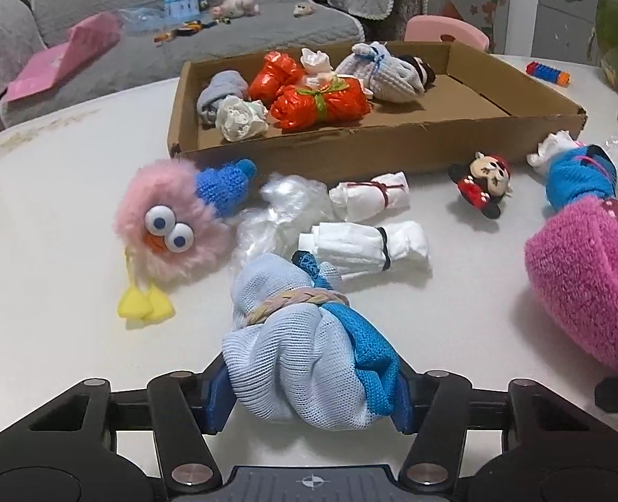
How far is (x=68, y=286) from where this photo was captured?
0.21 m

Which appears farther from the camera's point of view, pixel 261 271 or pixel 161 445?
pixel 261 271

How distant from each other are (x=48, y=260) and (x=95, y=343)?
0.10m

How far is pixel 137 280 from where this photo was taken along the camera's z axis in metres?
0.20

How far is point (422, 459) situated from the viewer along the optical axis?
62mm

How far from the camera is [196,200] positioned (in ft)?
0.66

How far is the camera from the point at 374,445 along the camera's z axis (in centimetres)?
14.1

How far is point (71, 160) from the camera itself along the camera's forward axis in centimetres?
34.3

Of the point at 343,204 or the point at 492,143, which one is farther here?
the point at 492,143

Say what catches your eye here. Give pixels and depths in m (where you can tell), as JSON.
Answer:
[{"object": "white table", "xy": [20, 307], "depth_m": 0.202}, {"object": "grey sofa", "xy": [176, 63]}, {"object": "pink furry toy", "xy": [169, 222], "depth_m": 0.193}, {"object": "Minnie doll", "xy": [486, 177], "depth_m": 0.226}, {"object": "cardboard box", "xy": [393, 142], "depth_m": 0.243}]

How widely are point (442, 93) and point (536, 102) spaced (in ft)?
0.36

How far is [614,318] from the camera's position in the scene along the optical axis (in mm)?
120

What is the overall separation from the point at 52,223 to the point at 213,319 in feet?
0.59

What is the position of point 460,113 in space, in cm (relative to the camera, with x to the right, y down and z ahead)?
(14.6, -13.5, 35.2)

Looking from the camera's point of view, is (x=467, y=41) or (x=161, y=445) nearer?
(x=161, y=445)

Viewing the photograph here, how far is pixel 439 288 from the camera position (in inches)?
7.85

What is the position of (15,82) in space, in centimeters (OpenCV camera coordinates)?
(-90.8, -53.4, 90.7)

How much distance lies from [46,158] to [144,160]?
0.480ft
